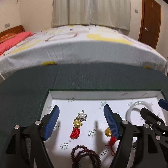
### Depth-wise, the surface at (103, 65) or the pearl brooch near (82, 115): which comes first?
the pearl brooch near (82, 115)

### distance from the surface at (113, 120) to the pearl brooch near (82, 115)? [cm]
about 8.9 cm

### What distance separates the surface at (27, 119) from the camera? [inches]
about 5.7 in

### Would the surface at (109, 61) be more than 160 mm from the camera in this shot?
yes

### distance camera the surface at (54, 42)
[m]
about 0.345 m

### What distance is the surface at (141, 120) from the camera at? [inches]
about 5.4 in

